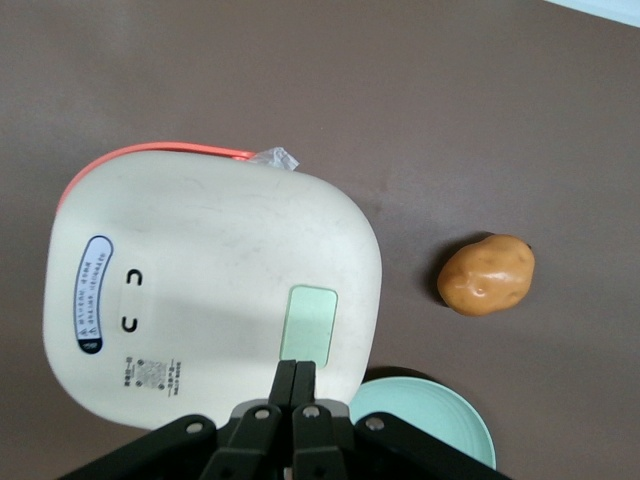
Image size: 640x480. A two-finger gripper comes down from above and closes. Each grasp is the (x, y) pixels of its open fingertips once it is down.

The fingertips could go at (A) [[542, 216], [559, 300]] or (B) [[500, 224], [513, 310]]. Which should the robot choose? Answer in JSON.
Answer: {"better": "B", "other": "misses"}

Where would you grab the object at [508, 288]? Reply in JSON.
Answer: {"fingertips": [[471, 231], [495, 316]]}

